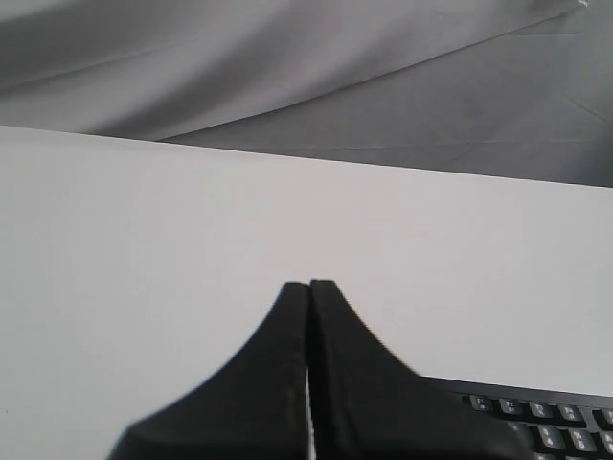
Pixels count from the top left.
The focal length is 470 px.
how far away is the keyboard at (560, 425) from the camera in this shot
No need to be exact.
29 cm

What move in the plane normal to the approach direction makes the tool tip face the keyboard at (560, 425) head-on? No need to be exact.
Right: 15 cm / down: 15 cm

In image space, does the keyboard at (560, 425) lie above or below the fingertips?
Below

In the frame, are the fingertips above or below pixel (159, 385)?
Above

